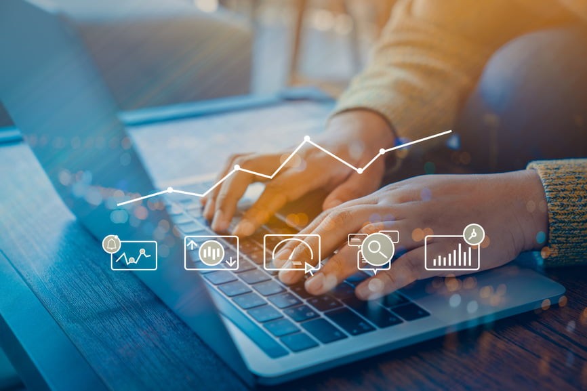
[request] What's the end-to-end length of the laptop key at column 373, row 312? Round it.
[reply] Roughly 4 cm.
